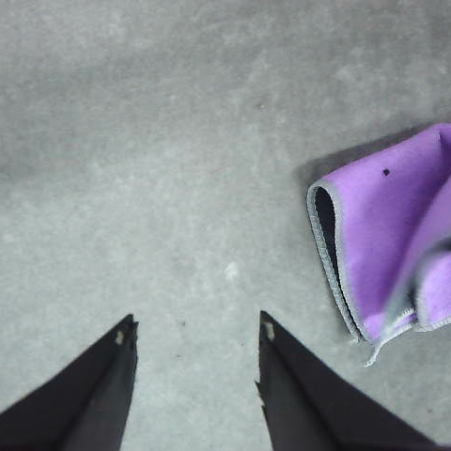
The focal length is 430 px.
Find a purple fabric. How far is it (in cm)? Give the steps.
Position in the image: (409, 199)
Edges: (391, 146), (442, 323)
Size in the image = √((442 - 391)² + (323 - 146)²) = 184 px
Physical size ≈ 12.5 cm
Distance from the camera = focal length × physical size / size in the image = 430 × 12.5 / 184 = 29.2 cm
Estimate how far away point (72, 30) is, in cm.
23.4
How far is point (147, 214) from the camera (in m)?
0.25
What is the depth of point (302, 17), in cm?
26.7
